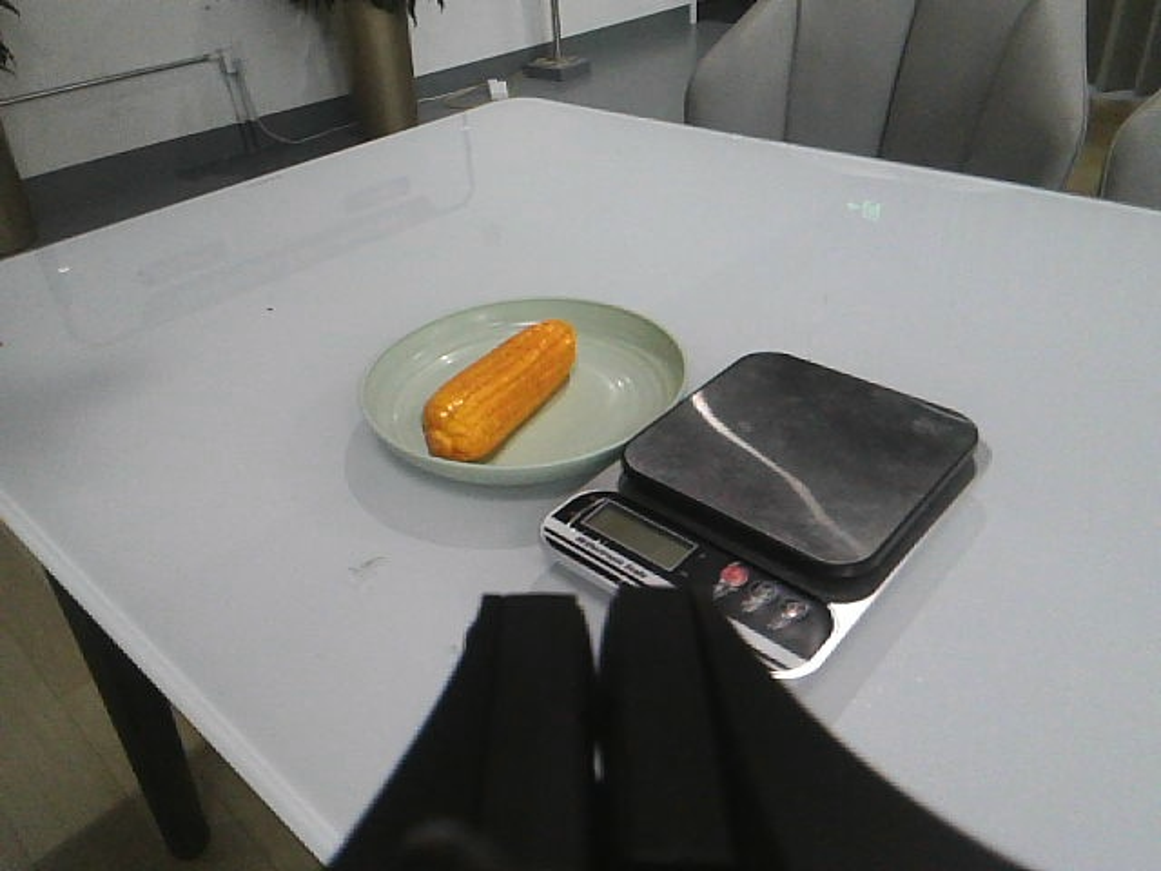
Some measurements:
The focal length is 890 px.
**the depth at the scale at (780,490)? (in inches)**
It's 16.5 inches away.

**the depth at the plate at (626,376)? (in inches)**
It's 22.5 inches away.

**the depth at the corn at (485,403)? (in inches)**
It's 19.4 inches away.

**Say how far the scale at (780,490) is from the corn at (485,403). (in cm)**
Close to 16.9 centimetres.

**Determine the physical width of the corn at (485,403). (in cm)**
About 4.4 centimetres, judging by the image.

